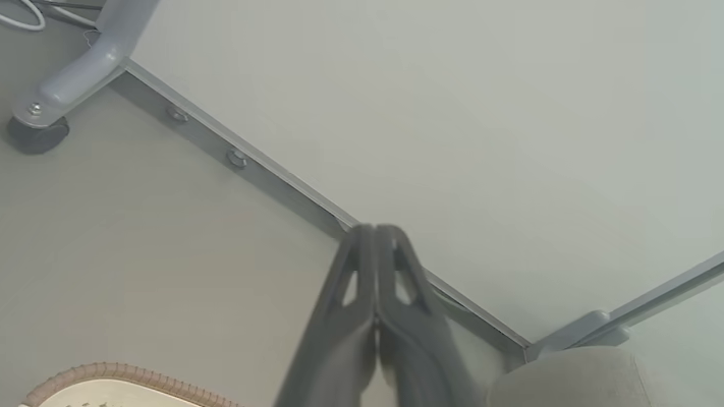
the point at (46, 84) depth (from camera)	57.9 centimetres.
the point at (47, 284) distance to camera	52.9 centimetres.
camera depth of the point at (443, 108)	67.6 centimetres.
the point at (143, 6) distance from lens	62.1 centimetres.
3D dist the point at (143, 6) to the point at (674, 120)	71.7 centimetres.
